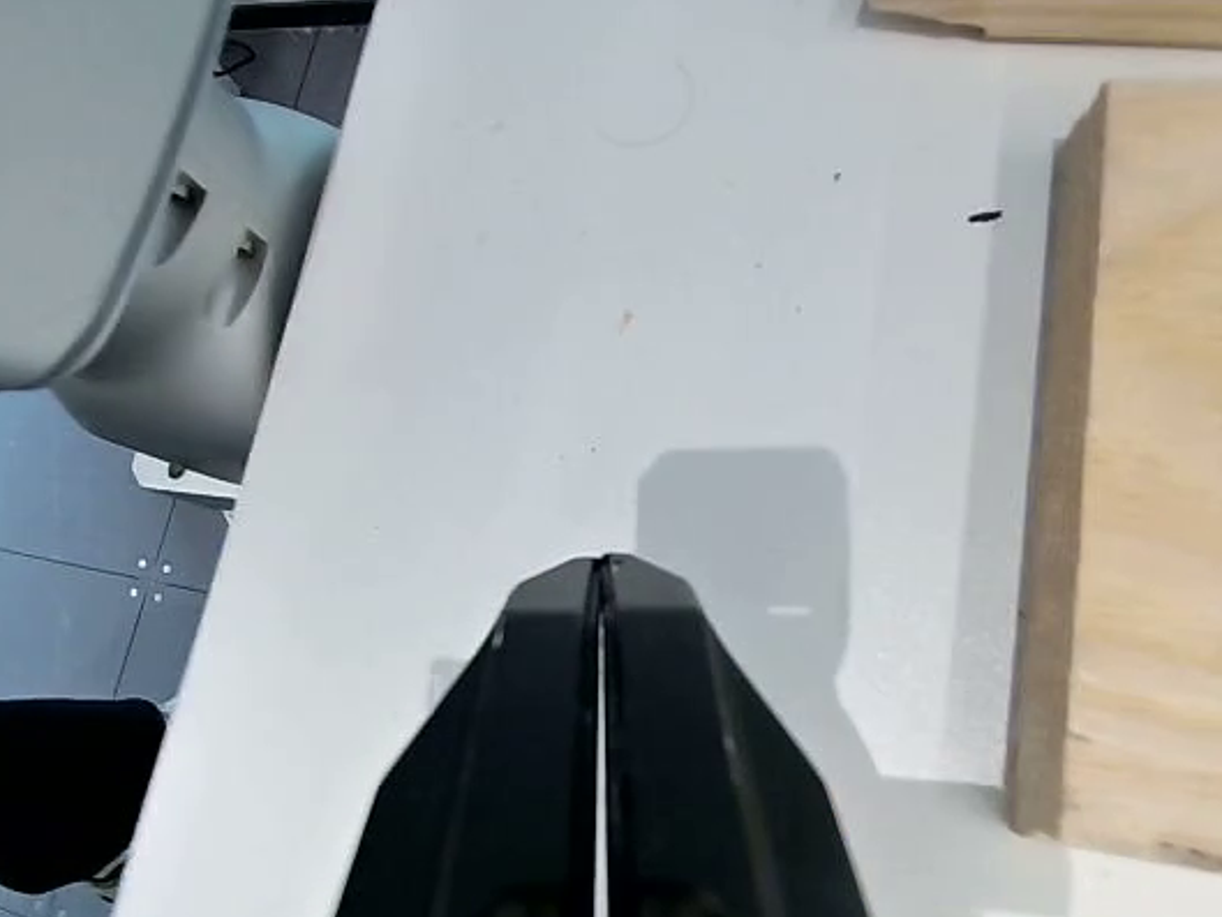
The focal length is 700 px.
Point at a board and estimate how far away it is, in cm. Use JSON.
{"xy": [1179, 640], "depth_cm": 11.0}
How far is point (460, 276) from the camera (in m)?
0.183
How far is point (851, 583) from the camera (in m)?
0.145
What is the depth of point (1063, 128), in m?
0.153
